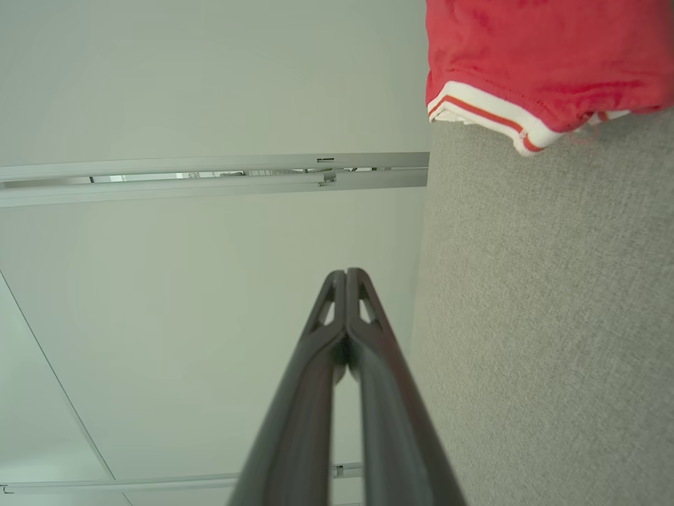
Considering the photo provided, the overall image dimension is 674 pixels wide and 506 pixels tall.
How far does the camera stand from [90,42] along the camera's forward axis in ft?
1.94

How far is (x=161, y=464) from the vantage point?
42.20 inches

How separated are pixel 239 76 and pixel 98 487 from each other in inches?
52.40

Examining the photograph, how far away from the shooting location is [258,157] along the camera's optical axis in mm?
707

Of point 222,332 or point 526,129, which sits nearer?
point 526,129

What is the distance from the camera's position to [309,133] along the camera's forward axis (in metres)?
0.70

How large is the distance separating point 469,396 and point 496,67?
0.853 feet

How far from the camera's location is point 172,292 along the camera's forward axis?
0.80 metres

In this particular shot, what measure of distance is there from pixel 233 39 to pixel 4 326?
33.62 inches

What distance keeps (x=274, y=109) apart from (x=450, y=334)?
21.18 inches

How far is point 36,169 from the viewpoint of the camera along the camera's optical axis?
0.66 meters

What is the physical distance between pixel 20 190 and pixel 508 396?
2.924ft

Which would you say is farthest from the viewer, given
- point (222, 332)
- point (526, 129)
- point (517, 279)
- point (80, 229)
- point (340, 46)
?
point (222, 332)

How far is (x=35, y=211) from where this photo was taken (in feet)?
2.28

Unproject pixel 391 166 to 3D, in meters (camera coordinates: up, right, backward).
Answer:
(0.180, 0.115, -0.728)

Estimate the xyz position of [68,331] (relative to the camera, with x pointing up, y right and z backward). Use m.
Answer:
(-0.190, -0.648, -0.825)

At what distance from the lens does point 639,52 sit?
113 millimetres

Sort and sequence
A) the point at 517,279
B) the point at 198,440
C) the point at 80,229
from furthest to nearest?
1. the point at 198,440
2. the point at 80,229
3. the point at 517,279

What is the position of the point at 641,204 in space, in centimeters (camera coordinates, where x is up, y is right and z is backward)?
(2.0, 12.5, -14.0)

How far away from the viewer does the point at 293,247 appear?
2.592 ft

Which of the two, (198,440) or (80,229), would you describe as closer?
(80,229)

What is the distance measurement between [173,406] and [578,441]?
1032mm

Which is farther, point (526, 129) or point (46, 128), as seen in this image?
point (46, 128)
